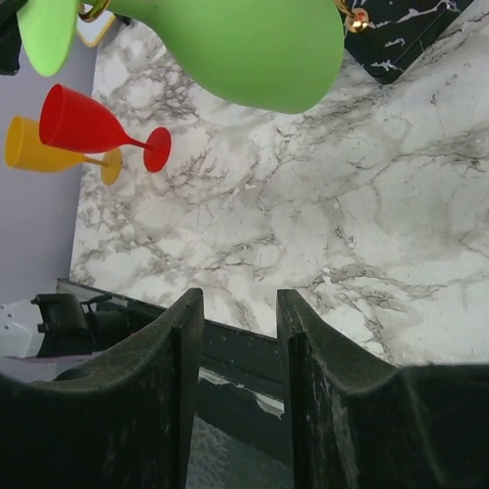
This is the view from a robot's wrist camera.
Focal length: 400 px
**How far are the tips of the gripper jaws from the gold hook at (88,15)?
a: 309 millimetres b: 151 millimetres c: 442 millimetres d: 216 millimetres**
b

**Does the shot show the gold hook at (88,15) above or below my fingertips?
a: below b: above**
b

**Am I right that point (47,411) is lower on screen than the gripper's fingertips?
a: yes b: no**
a

